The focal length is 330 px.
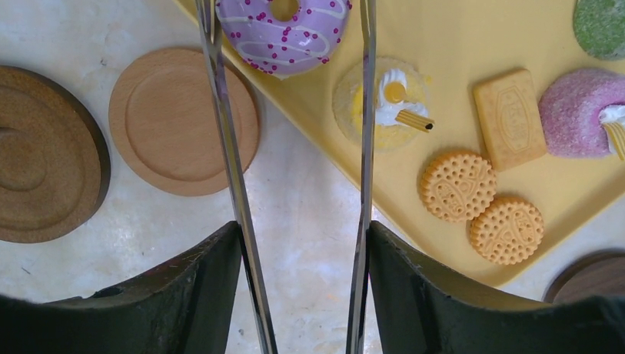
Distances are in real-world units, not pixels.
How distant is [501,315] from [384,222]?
187 millimetres

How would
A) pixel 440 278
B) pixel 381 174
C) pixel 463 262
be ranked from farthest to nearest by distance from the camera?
pixel 463 262 > pixel 381 174 > pixel 440 278

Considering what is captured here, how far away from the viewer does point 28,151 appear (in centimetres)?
20.2

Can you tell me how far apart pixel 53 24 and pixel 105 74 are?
0.037m

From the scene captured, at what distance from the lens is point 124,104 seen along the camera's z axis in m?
0.195

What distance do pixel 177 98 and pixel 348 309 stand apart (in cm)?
18.8

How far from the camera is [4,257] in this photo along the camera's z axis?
0.743ft

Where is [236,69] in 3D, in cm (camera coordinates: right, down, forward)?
(-4.5, -6.3, 19.6)

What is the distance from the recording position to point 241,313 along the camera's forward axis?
0.247m

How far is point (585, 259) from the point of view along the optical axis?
0.243 metres

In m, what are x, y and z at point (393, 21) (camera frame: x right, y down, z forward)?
(0.047, -0.090, 0.193)

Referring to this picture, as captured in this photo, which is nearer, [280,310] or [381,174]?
[381,174]

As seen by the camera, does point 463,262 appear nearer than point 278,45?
No

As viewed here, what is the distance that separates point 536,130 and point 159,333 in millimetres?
226

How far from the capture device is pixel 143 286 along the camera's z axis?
0.250 feet

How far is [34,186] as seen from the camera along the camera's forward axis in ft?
0.680

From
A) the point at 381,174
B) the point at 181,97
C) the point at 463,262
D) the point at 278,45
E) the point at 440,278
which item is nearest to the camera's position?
the point at 440,278

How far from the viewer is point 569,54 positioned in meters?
0.202

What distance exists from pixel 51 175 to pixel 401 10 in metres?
0.234

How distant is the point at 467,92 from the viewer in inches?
8.10

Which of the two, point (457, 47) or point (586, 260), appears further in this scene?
point (586, 260)

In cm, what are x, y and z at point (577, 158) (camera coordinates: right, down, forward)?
(17.8, -1.2, 22.0)

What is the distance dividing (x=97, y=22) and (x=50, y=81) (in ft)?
0.145
